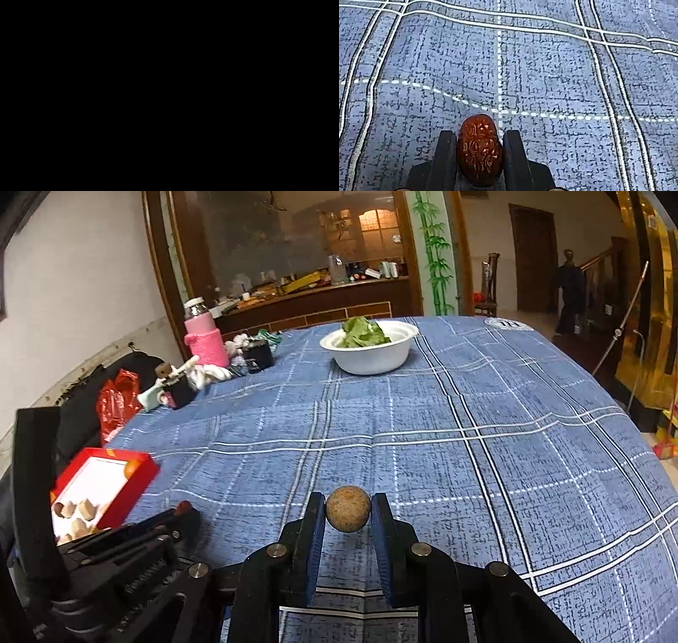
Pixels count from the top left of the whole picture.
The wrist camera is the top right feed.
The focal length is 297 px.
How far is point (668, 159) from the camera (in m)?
0.144
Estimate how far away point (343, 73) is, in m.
0.160
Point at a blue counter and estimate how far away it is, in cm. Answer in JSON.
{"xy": [589, 45], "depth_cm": 20.6}
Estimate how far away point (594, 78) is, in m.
0.184
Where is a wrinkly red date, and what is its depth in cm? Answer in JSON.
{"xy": [479, 156], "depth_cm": 11.0}
